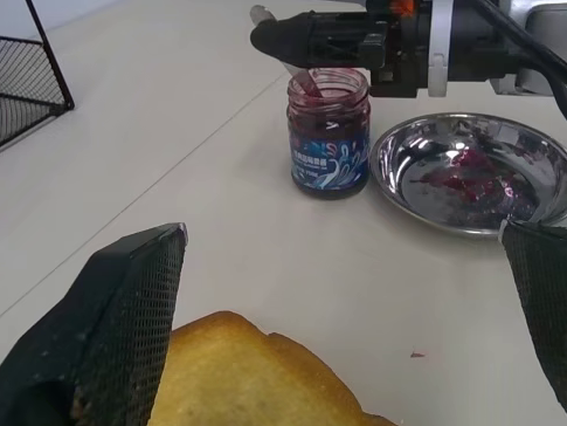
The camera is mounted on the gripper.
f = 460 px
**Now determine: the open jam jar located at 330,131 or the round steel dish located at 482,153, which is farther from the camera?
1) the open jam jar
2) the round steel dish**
2

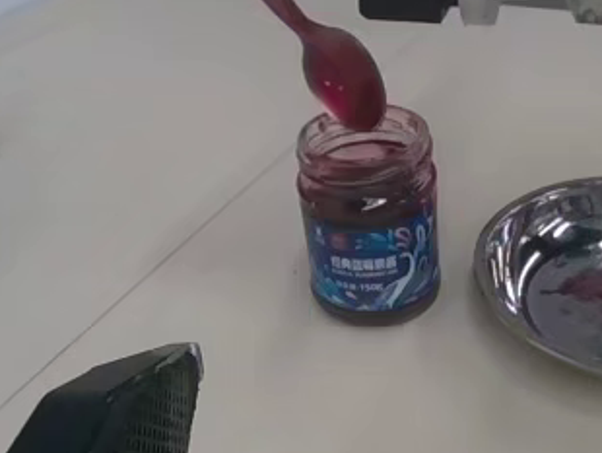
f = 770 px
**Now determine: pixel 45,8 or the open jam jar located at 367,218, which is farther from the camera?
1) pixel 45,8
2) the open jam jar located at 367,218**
1

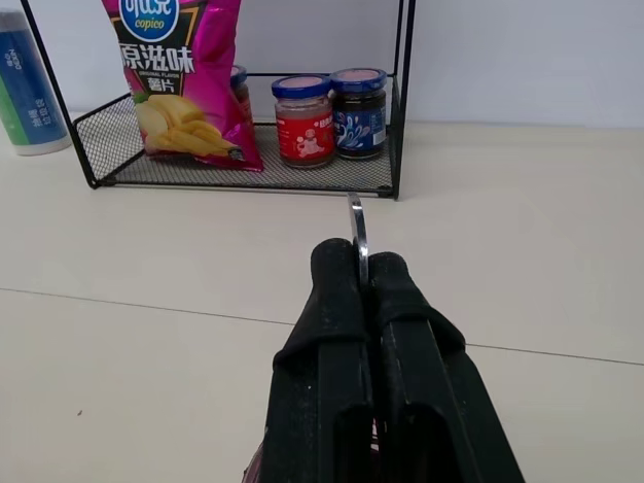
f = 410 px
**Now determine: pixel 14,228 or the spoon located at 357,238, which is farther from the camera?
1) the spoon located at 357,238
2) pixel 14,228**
2

